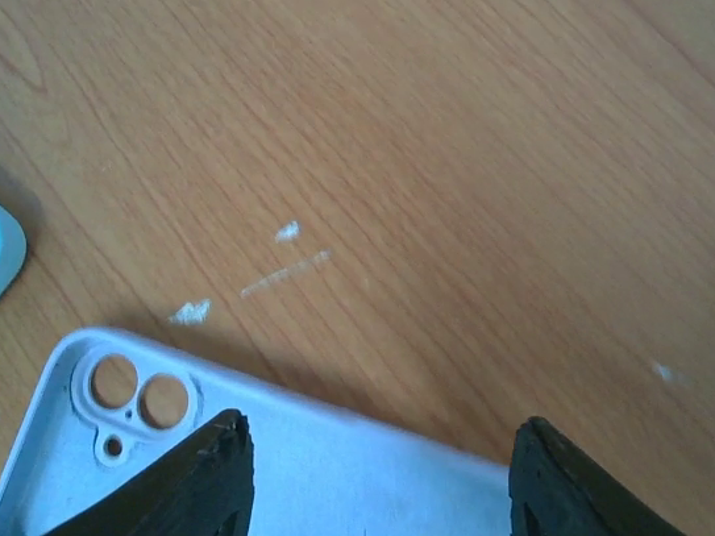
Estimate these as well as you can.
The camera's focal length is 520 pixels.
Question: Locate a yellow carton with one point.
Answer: I don't see a yellow carton.

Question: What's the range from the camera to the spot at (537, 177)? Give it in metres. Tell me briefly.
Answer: Estimated at 0.151 m.

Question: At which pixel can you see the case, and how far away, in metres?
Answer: (353, 498), 0.143 m

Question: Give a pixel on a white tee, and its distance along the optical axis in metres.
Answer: I don't see the white tee anywhere in the frame.

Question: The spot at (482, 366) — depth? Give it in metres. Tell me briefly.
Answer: Estimated at 0.144 m.

